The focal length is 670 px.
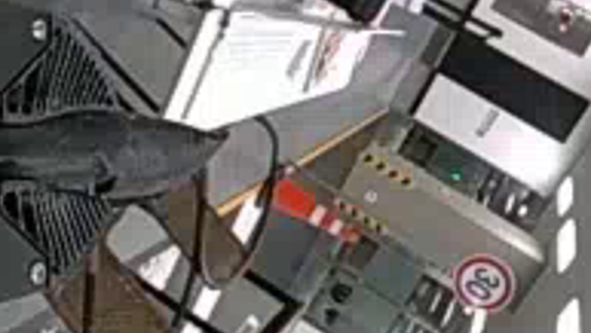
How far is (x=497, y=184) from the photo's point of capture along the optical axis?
9.292 meters

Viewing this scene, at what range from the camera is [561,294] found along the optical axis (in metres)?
6.118

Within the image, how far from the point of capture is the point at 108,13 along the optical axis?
2077 millimetres

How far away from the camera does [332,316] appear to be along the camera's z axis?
10689mm

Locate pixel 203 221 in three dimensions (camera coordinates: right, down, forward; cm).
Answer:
(-26.2, 15.8, 193.4)

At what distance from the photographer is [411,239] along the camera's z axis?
7905mm

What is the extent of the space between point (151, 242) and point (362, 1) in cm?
243.5

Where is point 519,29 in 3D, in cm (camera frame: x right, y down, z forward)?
(299.8, -185.2, 870.0)

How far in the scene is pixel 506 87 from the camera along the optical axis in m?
8.951

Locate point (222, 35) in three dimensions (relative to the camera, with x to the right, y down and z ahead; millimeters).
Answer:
(-126, -228, 1150)

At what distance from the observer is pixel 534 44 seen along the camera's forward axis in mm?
8693

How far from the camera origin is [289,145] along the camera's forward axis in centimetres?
524.7

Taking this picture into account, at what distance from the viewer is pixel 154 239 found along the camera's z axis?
11.569 ft

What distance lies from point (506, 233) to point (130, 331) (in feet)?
21.615

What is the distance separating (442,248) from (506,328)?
1143 mm
